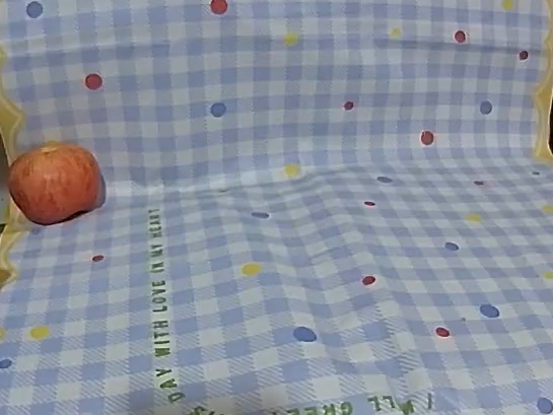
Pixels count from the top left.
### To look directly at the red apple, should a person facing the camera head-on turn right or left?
right

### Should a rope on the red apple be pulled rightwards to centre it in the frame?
yes

